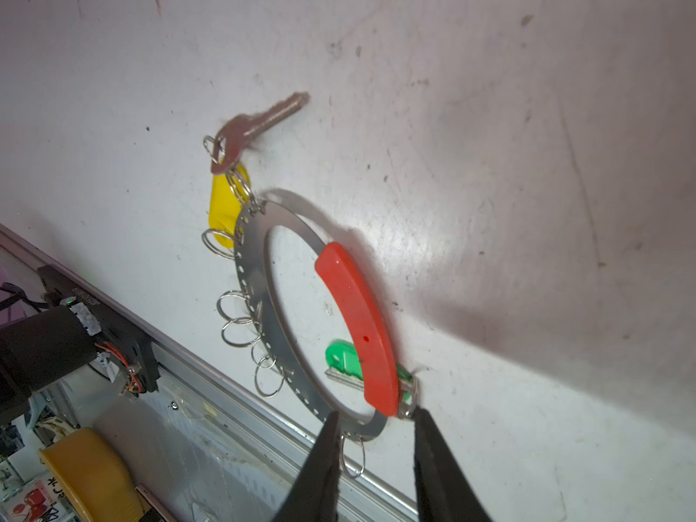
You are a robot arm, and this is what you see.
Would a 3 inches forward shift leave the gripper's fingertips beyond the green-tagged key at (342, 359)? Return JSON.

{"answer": true}

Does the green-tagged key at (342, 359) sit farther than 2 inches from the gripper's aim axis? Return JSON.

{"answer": false}

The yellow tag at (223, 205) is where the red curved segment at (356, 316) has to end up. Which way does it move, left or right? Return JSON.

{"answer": "left"}

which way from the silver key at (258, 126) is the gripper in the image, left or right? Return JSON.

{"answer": "right"}

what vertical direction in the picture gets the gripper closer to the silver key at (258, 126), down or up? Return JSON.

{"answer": "up"}

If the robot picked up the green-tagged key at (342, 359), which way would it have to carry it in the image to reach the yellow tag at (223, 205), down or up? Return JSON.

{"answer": "up"}

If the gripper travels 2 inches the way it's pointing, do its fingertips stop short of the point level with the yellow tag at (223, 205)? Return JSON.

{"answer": true}

